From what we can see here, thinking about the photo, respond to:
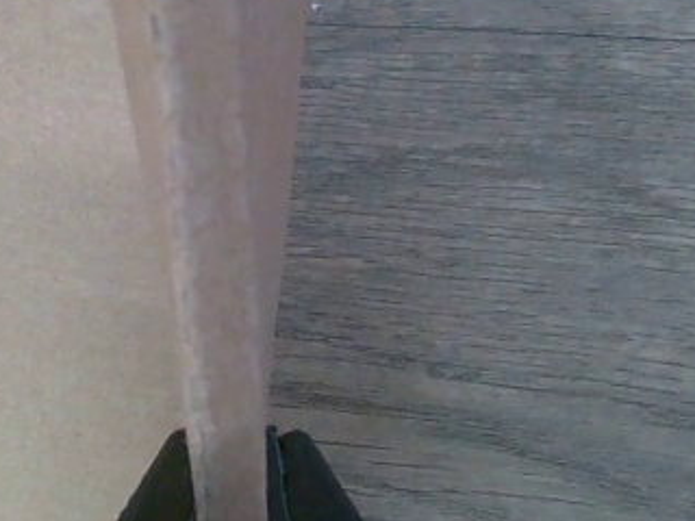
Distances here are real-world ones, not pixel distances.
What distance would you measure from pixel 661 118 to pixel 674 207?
0.067ft

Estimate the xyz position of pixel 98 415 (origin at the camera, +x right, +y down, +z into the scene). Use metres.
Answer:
(-0.040, 0.025, 0.134)

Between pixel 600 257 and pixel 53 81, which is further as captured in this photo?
pixel 600 257

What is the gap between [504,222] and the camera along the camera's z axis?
192 millimetres

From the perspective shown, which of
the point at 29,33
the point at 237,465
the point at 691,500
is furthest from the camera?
the point at 691,500

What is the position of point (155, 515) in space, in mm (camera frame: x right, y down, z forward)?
(-16, 22, 73)

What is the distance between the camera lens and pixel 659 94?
0.198 m

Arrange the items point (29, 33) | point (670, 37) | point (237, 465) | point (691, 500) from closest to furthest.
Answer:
point (237, 465)
point (29, 33)
point (691, 500)
point (670, 37)

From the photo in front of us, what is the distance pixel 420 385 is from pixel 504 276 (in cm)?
3.0

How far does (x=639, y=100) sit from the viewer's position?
7.76 inches

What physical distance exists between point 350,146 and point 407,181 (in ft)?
0.050

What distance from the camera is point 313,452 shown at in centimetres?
8.8

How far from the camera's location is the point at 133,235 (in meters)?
0.126

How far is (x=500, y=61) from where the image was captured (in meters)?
0.200

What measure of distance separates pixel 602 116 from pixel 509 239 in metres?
0.036

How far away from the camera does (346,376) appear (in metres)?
0.185

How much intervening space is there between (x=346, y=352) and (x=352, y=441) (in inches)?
0.72

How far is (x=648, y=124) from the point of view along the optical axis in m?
0.196

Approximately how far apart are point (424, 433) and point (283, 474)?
0.336ft

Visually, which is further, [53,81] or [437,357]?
[437,357]

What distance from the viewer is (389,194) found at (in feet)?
0.634

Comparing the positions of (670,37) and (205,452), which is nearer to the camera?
(205,452)

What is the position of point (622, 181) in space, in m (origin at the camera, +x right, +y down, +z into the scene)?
(0.059, -0.018, 0.193)
